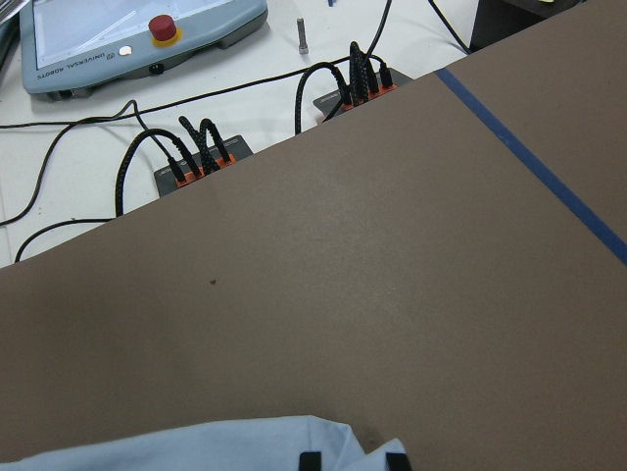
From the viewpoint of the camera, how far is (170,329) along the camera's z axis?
26.3 centimetres

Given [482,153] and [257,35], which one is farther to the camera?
[257,35]

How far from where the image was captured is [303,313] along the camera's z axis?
25.9cm

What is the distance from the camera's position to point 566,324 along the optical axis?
24.0 centimetres

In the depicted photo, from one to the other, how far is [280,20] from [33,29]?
31.3cm

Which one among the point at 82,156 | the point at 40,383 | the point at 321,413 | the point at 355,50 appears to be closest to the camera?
the point at 321,413

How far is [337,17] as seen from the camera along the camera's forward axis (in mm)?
559

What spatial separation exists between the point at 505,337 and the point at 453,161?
12.1 cm

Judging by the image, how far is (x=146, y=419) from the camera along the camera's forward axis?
0.781ft

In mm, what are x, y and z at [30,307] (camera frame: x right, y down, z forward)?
(-175, 45, 279)

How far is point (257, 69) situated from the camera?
0.530m

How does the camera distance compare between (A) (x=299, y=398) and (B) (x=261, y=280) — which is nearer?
(A) (x=299, y=398)

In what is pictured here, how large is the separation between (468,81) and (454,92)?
0.052 feet

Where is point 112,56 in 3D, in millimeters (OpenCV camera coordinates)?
(-236, -207, 528)

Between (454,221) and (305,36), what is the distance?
34.5 cm

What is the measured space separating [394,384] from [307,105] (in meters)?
0.331

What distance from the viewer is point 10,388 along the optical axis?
0.836 feet

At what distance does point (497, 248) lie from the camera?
0.875ft

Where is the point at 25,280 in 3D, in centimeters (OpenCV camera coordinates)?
(-18.5, 2.9, 28.9)

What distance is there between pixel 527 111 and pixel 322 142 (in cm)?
14.6

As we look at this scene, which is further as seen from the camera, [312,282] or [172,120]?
[172,120]

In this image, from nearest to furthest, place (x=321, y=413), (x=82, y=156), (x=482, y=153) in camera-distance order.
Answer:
(x=321, y=413)
(x=482, y=153)
(x=82, y=156)

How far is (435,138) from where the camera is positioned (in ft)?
1.033
